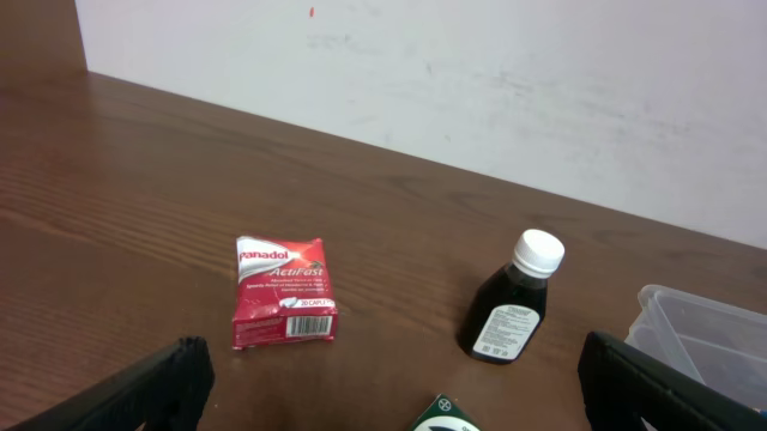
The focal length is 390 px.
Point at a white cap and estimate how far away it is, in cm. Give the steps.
Position in the image: (539, 250)
Opposite edges: (517, 243), (558, 264)
Apparent span = sqrt((558 - 517)**2 + (264 - 243)**2) = 46 px
Physical span ~ 3.0 cm
Depth = focal length * physical span / apparent span = 390 * 3.0 / 46 = 25.4 cm
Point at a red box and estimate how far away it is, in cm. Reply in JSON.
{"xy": [285, 313], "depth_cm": 26.5}
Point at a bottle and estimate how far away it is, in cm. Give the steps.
Position in the image: (507, 311)
Opposite edges: (485, 282), (545, 312)
Apparent span = sqrt((545 - 485)**2 + (312 - 282)**2) = 67 px
Physical span ~ 4.6 cm
Depth = focal length * physical span / apparent span = 390 * 4.6 / 67 = 26.8 cm
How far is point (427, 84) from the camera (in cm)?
55.7
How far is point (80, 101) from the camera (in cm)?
53.8
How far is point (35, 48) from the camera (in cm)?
55.3
